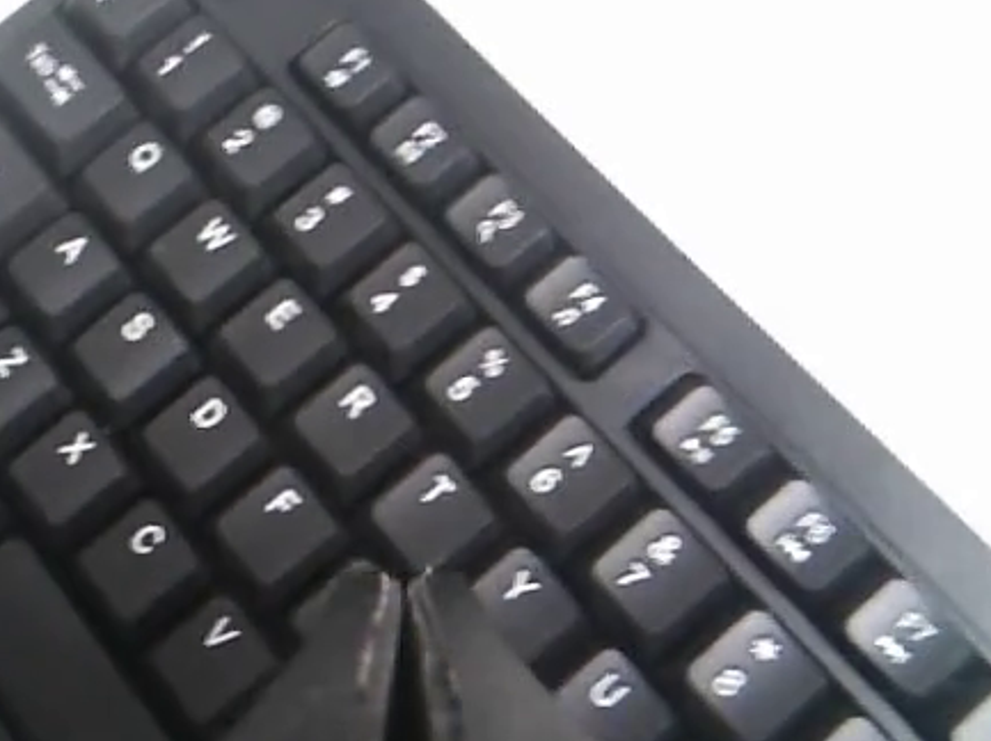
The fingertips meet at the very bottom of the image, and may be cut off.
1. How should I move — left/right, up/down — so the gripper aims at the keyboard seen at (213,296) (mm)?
left 28, up 26
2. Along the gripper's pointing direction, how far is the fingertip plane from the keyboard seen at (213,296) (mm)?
75
